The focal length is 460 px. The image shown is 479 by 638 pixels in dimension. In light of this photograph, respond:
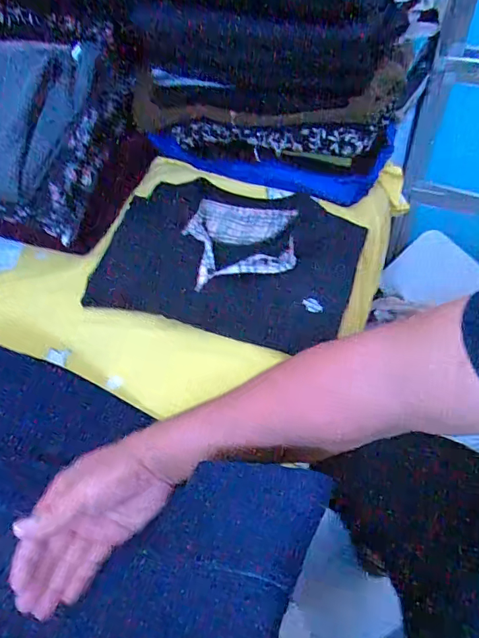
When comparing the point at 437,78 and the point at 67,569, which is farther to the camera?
the point at 437,78

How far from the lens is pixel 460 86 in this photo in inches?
28.97

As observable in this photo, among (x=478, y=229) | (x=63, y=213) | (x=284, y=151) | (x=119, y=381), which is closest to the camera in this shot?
(x=119, y=381)

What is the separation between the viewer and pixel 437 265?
1.149 m

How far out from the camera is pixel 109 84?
65.4 cm

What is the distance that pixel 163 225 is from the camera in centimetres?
66.0

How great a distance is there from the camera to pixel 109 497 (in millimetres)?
388

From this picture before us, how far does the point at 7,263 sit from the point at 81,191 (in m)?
0.165

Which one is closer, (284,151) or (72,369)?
(72,369)

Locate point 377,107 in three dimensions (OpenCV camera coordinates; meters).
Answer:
(0.199, -0.305, 0.657)

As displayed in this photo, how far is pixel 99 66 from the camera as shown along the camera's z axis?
64.1cm

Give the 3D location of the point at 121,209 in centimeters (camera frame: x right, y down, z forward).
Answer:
(-17.7, -16.4, 67.9)

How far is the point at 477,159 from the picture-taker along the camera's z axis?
936mm

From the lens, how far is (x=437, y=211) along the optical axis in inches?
39.44

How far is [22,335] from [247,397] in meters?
0.348

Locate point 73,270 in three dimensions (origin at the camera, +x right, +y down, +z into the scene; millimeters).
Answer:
(-234, -68, 641)

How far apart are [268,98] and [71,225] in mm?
315

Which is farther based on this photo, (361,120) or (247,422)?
(361,120)

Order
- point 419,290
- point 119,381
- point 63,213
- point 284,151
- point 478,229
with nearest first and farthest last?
point 119,381, point 63,213, point 284,151, point 478,229, point 419,290

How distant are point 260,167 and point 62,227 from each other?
0.314 metres

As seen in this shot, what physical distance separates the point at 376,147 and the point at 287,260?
0.794 feet

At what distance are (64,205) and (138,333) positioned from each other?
21.0 centimetres

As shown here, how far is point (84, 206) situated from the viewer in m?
0.635
